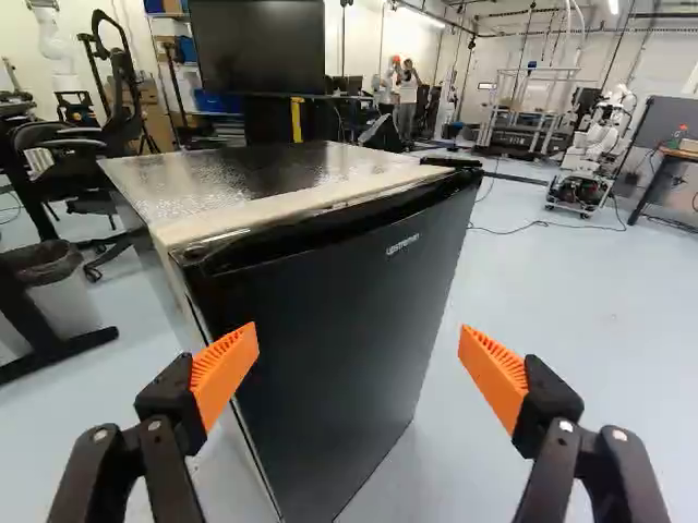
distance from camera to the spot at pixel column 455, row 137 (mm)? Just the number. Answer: 7491
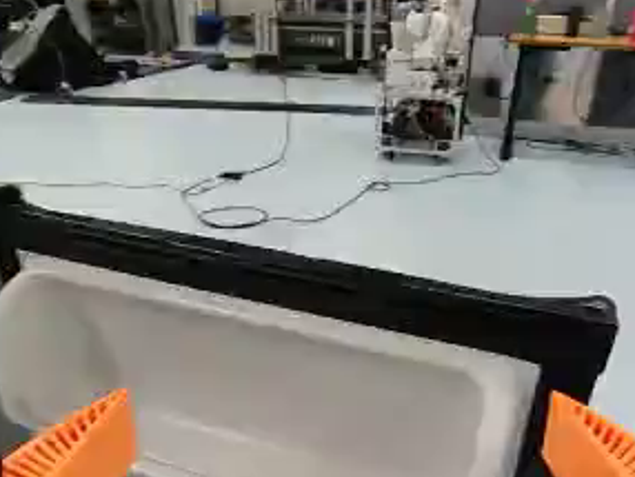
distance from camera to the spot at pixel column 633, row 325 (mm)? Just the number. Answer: 1735
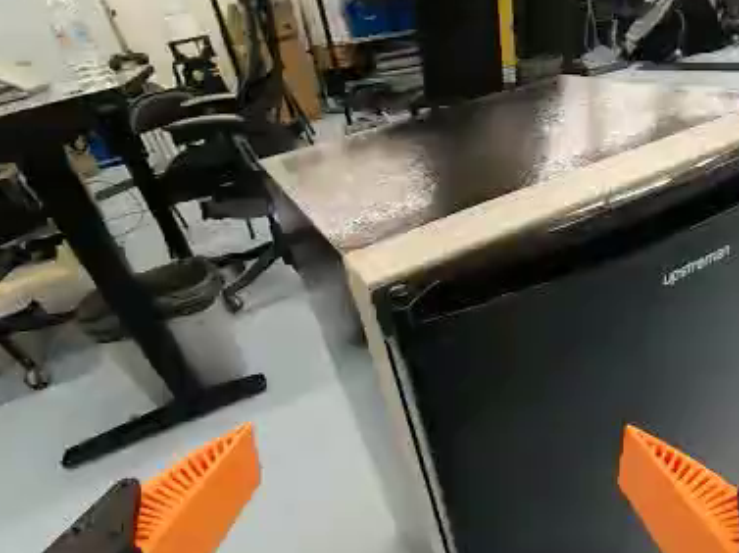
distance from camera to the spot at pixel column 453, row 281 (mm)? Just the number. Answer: 272
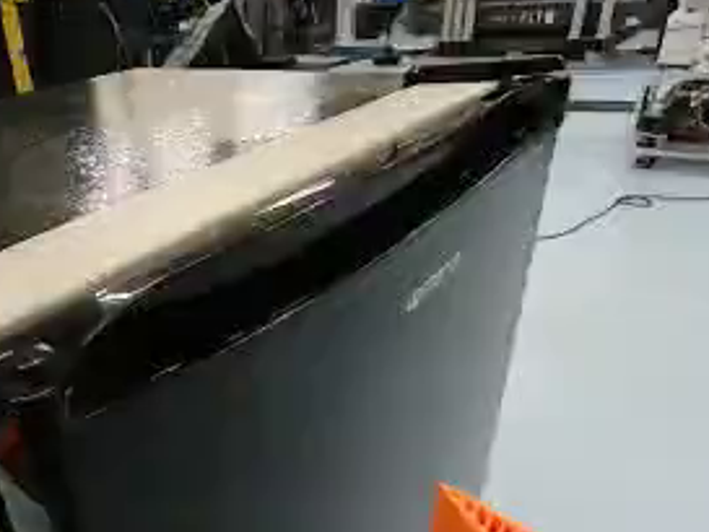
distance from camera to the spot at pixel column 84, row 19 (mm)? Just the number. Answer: 4022
